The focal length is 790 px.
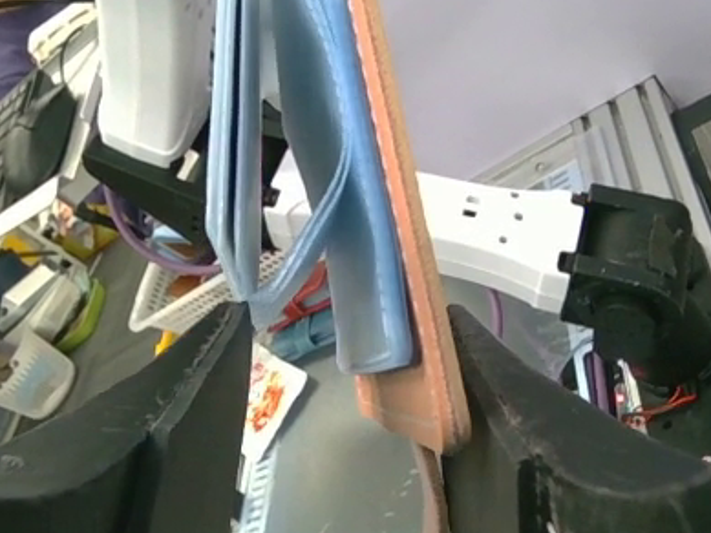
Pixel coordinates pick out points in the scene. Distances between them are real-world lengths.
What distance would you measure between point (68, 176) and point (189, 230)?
12.5cm

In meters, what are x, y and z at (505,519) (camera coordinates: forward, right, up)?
(0.077, 0.014, -0.024)

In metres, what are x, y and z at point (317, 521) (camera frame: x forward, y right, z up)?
(0.712, -0.034, -0.225)

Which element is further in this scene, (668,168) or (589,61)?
(589,61)

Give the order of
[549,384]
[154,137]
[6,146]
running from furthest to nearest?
[6,146]
[154,137]
[549,384]

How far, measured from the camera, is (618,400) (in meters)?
0.577

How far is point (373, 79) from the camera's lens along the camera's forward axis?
0.126 metres

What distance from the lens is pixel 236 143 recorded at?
135 mm

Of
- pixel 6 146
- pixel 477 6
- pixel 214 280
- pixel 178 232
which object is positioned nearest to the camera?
pixel 178 232

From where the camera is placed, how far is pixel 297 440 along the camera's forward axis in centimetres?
79.7

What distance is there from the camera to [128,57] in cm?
41.9

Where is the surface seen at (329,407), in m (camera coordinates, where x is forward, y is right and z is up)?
(0.791, -0.025, -0.139)

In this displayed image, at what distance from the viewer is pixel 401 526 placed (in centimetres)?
64.0

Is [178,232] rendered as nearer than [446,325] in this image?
No

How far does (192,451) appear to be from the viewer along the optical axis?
0.303 feet

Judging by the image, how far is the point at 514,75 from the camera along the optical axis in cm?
75.6

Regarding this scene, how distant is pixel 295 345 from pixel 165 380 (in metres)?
0.771

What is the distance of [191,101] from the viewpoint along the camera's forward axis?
17.75 inches

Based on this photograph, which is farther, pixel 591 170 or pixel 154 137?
pixel 591 170

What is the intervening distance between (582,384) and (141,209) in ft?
1.127

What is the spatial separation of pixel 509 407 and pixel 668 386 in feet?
1.549

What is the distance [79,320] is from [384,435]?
3.301 m

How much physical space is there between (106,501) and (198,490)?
34 mm
